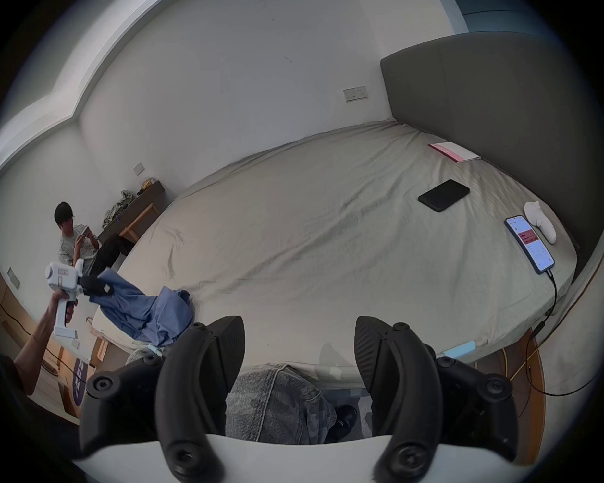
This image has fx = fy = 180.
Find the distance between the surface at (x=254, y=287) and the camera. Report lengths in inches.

14.8 in

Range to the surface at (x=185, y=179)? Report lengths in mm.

1513 mm

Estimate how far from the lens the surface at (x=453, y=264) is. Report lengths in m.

0.261 m

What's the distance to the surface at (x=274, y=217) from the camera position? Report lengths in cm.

55.2 cm

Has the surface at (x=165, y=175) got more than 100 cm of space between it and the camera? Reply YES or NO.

YES

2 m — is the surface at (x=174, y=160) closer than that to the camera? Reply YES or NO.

YES

